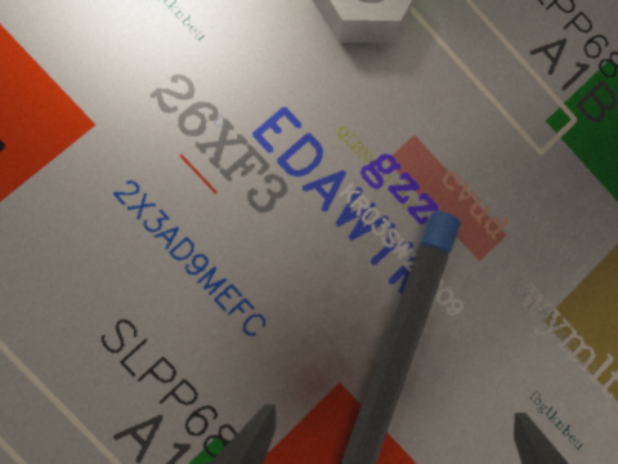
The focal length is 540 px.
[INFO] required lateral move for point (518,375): right
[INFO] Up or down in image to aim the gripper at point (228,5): up
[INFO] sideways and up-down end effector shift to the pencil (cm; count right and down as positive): (0.2, -0.9)
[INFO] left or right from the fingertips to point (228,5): left
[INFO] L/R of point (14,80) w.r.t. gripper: left
